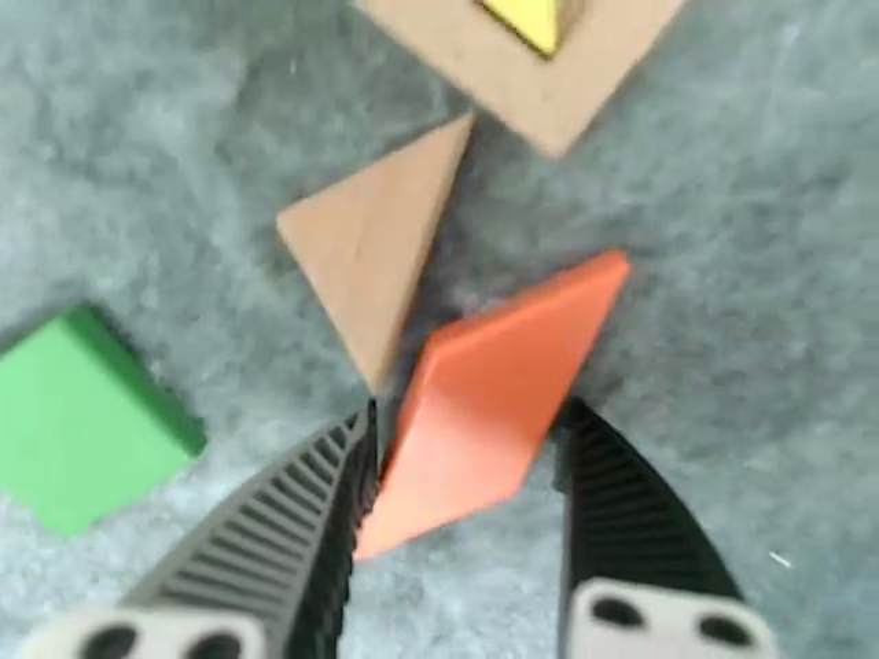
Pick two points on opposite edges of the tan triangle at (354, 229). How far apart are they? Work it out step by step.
True size ≈ 2.2 cm
Edges: (289, 207), (427, 255)
Size in the image = √((427 − 289)² + (255 − 207)²) = 146 px
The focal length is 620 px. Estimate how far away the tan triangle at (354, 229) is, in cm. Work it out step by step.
Distance from the camera = focal length × true size / size in the image = 620 × 2.2 / 146 = 9.3 cm
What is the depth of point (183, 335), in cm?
10.7
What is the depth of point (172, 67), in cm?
8.9
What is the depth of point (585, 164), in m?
0.094
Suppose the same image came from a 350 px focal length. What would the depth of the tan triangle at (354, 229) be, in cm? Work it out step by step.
Distance from the camera = focal length × true size / size in the image = 350 × 2.2 / 146 = 5.3 cm
